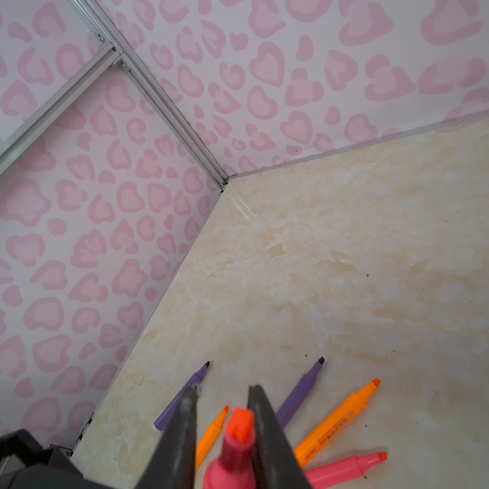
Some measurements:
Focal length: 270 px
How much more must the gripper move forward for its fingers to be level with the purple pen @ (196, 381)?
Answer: 0.225 m
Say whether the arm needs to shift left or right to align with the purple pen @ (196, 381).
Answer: Left
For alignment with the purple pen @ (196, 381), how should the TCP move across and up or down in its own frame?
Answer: 0.033 m to the left; 0.274 m down
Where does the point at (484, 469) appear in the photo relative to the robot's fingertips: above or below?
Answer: Below
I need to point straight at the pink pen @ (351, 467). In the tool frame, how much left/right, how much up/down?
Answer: 0.120 m to the right; 0.191 m down
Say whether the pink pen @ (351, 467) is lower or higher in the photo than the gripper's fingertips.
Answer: Lower
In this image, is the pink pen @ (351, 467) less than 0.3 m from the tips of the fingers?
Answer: Yes
